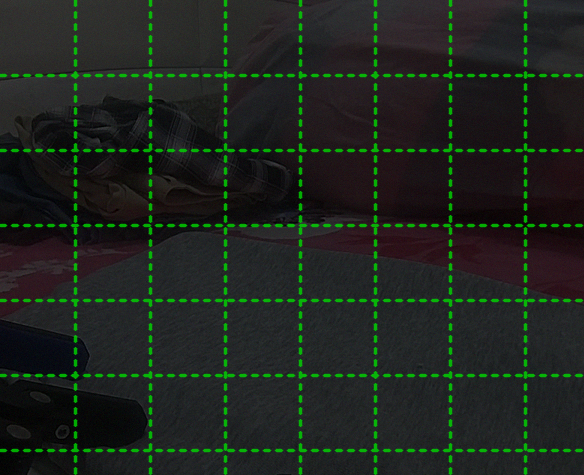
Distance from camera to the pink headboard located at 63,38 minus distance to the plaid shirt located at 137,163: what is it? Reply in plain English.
With the plaid shirt located at 137,163 set to zero depth, the pink headboard located at 63,38 sits at 19.5 inches.
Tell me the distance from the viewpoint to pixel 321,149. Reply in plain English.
Pixel 321,149 sits 25.6 inches from the camera.
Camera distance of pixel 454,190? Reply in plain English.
From the lens, pixel 454,190 is about 22.6 inches away.
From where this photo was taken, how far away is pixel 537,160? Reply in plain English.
Pixel 537,160 sits 19.9 inches from the camera.
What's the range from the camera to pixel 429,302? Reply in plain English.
The camera depth at pixel 429,302 is 11.2 inches.
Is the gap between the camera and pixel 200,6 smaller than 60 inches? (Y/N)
Y
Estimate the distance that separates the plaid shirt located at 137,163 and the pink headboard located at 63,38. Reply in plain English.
The straight-line distance between the plaid shirt located at 137,163 and the pink headboard located at 63,38 is 26.9 inches.
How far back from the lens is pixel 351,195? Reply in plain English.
Along the camera's viewing axis, pixel 351,195 is 25.6 inches out.
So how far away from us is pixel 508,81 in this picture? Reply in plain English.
Pixel 508,81 has a depth from the camera of 19.5 inches.
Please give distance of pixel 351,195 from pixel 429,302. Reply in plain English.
Pixel 351,195 and pixel 429,302 are 14.8 inches apart.
